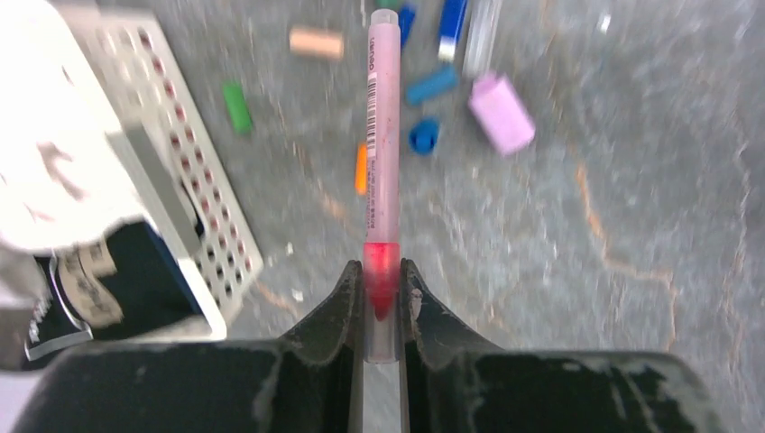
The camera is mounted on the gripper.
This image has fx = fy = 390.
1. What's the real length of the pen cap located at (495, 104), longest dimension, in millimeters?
47mm, roughly.
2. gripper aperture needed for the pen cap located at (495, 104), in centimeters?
I'd put it at 2.5cm.
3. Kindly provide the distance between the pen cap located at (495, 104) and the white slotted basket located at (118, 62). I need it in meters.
Around 0.206m, point to point.
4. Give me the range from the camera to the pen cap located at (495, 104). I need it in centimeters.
About 21.8cm from the camera.
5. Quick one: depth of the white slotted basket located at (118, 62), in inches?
Roughly 8.2in.
